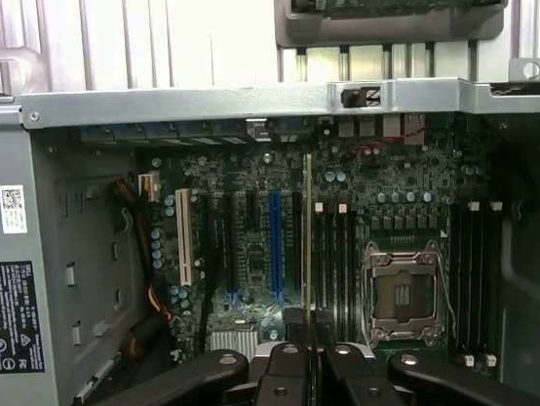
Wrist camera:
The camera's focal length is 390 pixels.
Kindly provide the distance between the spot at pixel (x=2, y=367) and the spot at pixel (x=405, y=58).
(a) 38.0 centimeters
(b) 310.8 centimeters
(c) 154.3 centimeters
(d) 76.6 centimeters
(a) 38.0 centimeters

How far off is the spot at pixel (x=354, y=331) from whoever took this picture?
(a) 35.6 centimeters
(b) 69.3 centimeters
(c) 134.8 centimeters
(a) 35.6 centimeters

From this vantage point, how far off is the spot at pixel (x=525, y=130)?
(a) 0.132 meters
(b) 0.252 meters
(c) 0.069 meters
(b) 0.252 meters

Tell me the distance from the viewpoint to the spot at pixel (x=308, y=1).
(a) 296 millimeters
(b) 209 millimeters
(a) 296 millimeters

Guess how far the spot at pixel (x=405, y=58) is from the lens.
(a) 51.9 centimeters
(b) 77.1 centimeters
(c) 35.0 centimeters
(c) 35.0 centimeters

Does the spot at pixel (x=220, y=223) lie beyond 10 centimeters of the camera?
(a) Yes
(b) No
(a) Yes

